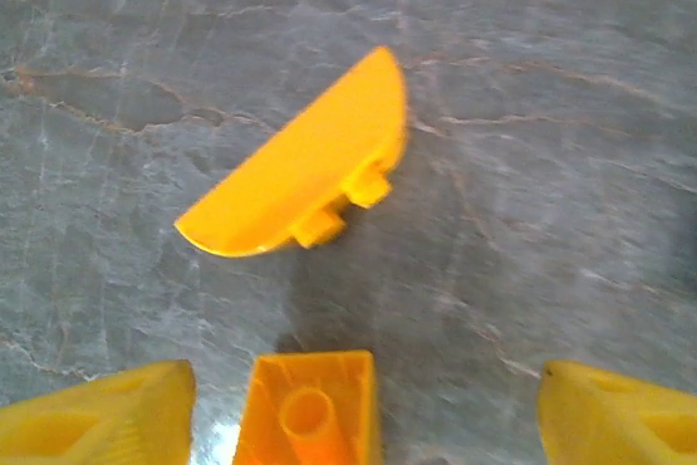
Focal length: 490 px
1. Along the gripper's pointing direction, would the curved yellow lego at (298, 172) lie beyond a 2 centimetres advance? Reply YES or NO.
YES
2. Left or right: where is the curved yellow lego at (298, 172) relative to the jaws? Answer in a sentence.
To reach the curved yellow lego at (298, 172), the hand has to go left.
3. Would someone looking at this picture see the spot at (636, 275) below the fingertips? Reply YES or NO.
NO.
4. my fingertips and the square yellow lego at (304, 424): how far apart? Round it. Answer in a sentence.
The gap from the gripper tips to the square yellow lego at (304, 424) is around 4 centimetres.
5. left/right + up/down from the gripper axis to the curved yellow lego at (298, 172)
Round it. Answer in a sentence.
It's 2 centimetres left and 3 centimetres up in the gripper's frame.
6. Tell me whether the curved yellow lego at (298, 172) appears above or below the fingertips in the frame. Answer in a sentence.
In the frame, the curved yellow lego at (298, 172) is above the fingertips.
